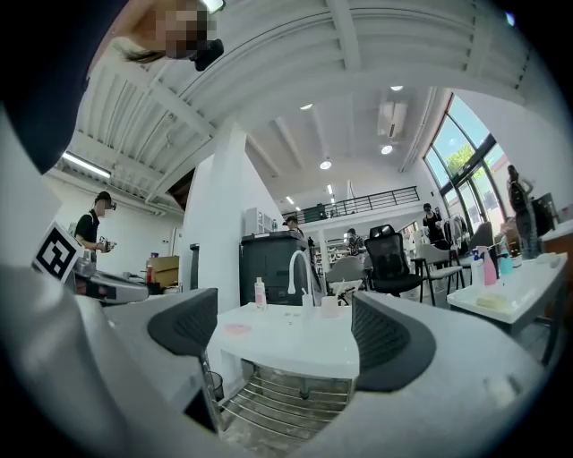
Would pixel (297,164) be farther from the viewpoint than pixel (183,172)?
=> Yes.
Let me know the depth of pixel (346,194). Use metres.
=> 6.14 m.
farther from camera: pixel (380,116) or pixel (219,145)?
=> Pixel (380,116).
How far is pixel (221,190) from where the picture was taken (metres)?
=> 1.01 m.
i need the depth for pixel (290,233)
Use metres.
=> 1.03 m.
